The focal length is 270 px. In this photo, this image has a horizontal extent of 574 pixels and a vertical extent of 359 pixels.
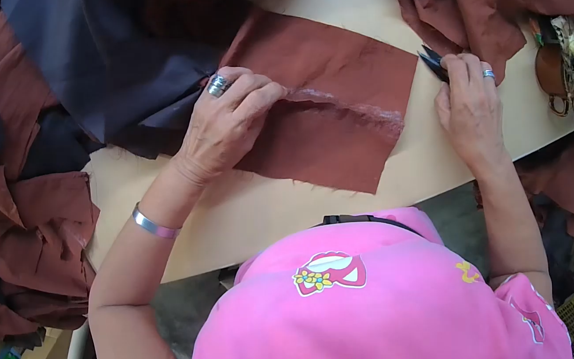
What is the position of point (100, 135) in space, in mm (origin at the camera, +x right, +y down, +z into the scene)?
(-183, -44, 215)

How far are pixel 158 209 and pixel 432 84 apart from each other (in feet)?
1.015

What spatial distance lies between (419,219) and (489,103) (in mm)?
169

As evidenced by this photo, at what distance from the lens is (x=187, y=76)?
230 millimetres

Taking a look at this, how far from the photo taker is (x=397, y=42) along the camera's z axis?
9.23 inches

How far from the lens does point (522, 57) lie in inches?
8.75

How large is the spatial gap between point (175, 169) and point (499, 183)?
32.1cm

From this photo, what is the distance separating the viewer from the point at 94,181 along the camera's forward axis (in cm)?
30.3

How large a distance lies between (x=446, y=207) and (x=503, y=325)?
1.183 metres

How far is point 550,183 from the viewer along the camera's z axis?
36.9cm

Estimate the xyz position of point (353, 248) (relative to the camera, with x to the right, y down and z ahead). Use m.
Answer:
(0.060, 0.062, 0.233)

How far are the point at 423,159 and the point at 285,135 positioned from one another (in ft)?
0.531

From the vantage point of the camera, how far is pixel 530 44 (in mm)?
214

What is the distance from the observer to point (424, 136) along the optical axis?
27.3 centimetres

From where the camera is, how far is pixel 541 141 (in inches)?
10.55

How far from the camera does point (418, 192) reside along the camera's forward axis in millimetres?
304

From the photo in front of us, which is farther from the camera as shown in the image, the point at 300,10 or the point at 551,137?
the point at 551,137

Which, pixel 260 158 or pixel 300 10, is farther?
pixel 260 158

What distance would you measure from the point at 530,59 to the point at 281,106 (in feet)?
1.132

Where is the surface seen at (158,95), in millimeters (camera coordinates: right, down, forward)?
(-118, -76, 217)
